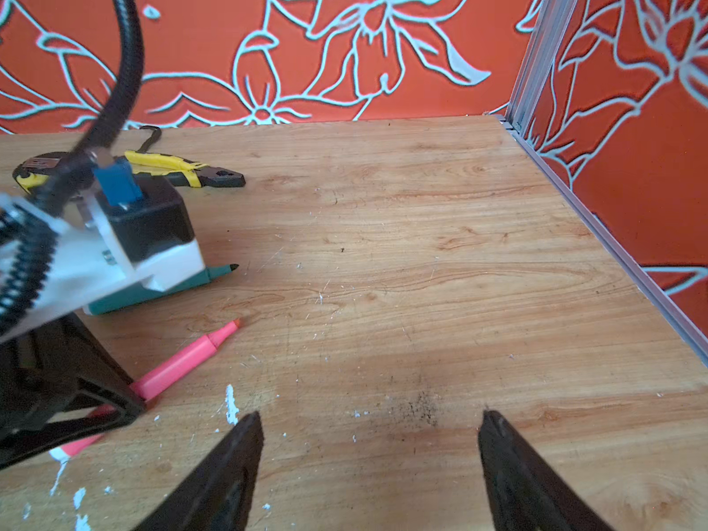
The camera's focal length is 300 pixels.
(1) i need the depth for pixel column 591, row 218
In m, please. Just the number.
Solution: 0.406
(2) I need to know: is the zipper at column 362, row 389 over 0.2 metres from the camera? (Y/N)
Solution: not in this picture
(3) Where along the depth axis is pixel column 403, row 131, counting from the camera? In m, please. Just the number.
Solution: 0.470
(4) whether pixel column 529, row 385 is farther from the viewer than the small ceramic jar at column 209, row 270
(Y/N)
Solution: small ceramic jar not visible
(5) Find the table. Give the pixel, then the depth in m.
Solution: column 416, row 220, 0.341 metres
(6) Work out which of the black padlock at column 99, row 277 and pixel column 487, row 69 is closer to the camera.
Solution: not in view
